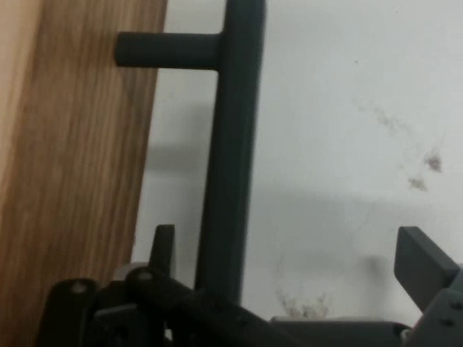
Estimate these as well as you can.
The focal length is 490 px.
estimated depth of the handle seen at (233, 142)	15.4cm
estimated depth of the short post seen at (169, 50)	17.8cm
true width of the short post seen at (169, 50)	1.3cm
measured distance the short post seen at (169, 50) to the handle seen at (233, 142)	4.7cm
